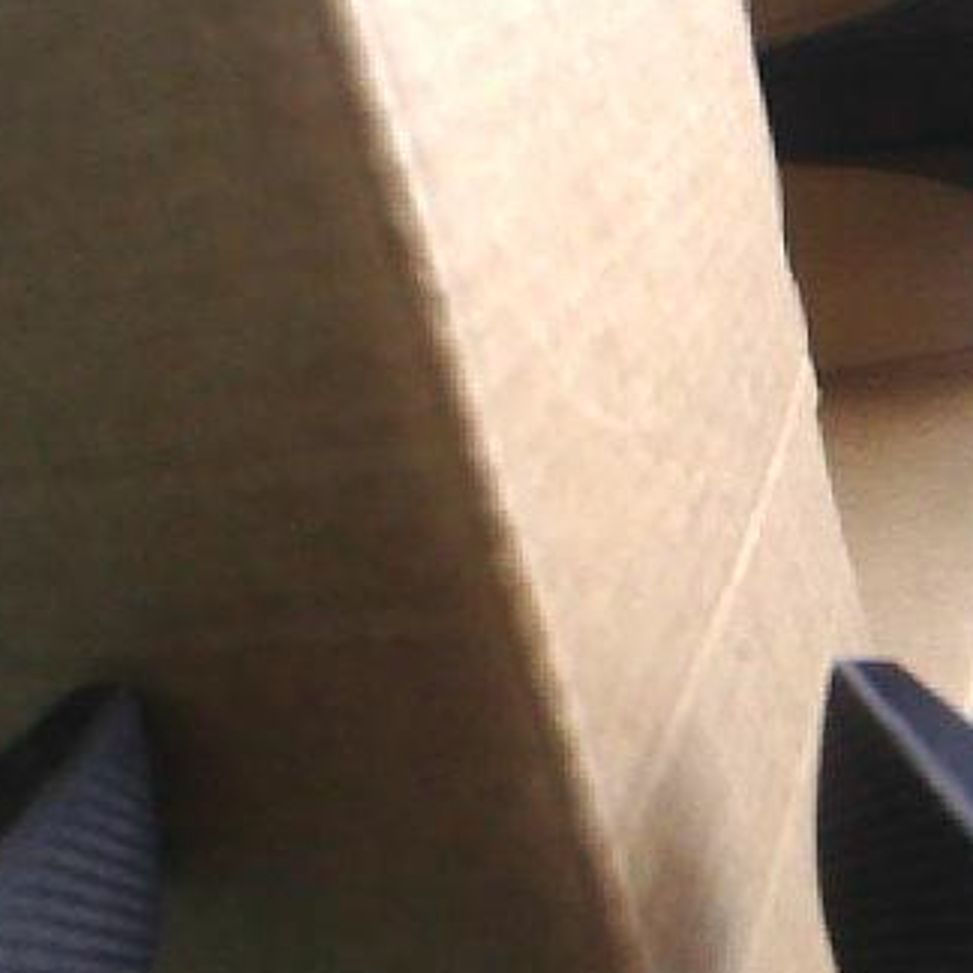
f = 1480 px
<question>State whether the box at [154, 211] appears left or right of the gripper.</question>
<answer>Left</answer>
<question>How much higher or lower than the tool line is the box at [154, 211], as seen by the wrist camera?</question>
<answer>4.8 cm up</answer>
